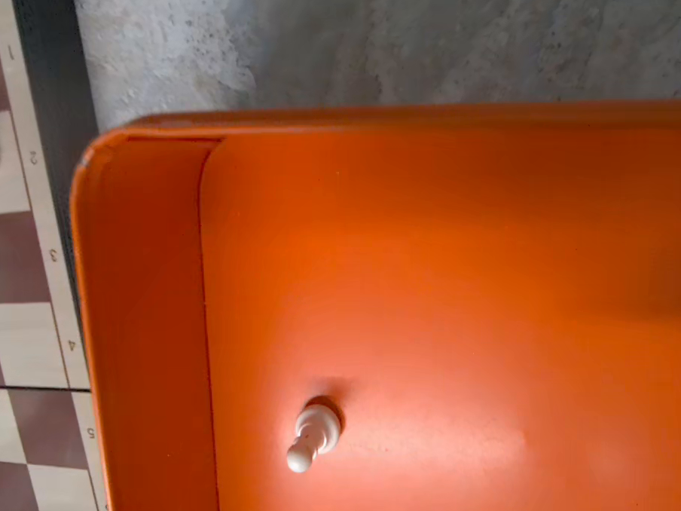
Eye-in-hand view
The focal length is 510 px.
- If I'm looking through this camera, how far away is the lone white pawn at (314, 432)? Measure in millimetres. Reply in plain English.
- Looking through the camera, the lone white pawn at (314, 432) is about 160 millimetres away.
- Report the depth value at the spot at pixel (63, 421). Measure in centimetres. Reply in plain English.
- In camera coordinates, the spot at pixel (63, 421) has a depth of 18.9 centimetres.
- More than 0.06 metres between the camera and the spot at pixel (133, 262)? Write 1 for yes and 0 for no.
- 1
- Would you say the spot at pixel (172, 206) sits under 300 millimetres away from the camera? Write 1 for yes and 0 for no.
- 1
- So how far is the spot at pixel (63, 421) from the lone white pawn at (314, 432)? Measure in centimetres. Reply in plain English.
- A straight line from the spot at pixel (63, 421) to the lone white pawn at (314, 432) would be 10.2 centimetres long.
